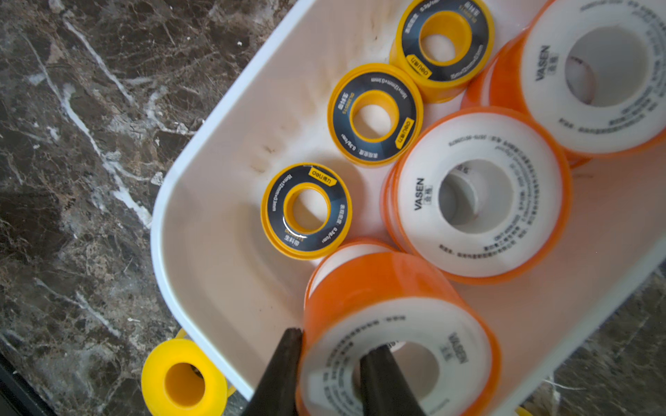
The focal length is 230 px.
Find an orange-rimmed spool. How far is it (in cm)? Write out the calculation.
Position in the image: (385, 299)
Edge pixels: (304, 334), (492, 334)
Size in the image = 492 - 304 = 188 px
True size ≈ 6.4 cm
Distance from the camera = focal length × true size / size in the image = 230 × 6.4 / 188 = 7.8 cm
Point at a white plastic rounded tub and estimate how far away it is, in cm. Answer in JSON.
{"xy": [232, 288], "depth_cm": 12.9}
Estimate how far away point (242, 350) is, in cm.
10.9
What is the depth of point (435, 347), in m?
0.078
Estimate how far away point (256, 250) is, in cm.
15.8
